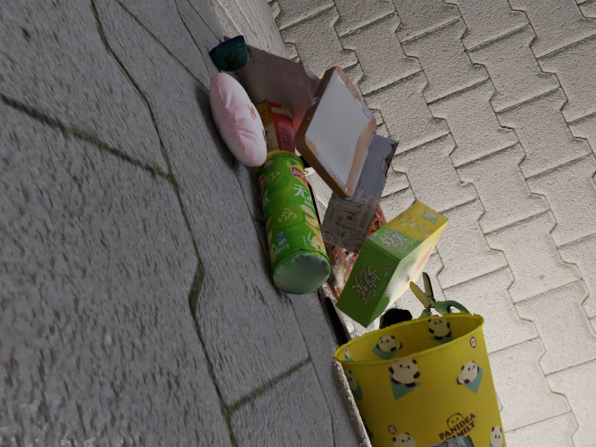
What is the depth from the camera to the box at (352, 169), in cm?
91.6
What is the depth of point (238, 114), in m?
0.70
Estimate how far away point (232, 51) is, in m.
0.85
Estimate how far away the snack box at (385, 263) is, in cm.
99.8
